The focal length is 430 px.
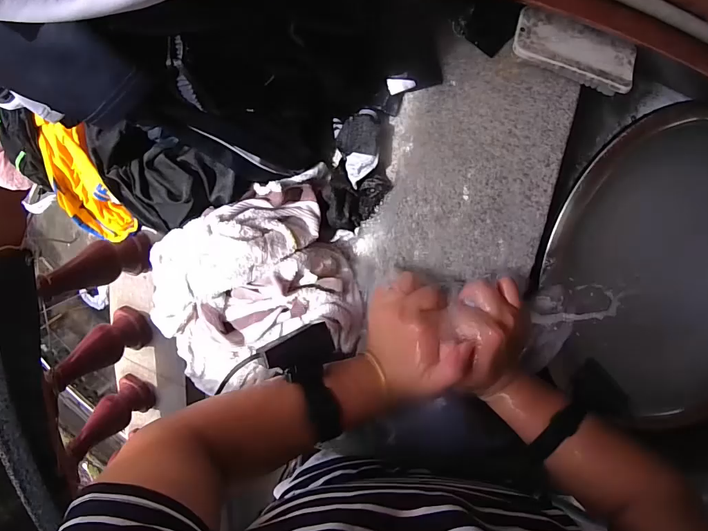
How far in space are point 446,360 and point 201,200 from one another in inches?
10.47

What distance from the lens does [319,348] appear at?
374 millimetres

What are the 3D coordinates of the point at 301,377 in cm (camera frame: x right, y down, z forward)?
(-4.8, 10.1, 37.1)

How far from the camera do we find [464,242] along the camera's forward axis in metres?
0.447

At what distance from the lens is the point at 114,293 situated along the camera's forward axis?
111.6cm

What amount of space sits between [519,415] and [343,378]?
178mm

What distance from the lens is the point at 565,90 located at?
0.395 m

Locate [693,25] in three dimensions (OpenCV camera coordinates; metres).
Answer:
(0.308, -0.217, 0.248)

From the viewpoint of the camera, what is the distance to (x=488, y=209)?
1.430 ft

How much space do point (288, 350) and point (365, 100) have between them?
266mm

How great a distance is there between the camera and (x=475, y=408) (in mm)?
417

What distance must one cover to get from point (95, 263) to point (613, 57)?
106.3cm

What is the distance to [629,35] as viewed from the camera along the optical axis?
0.293m

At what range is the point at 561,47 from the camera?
1.184ft

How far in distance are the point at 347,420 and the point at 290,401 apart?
6.7 cm

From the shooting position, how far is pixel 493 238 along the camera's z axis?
44.0cm

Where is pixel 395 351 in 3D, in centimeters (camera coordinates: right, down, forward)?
(3.7, 8.0, 39.0)
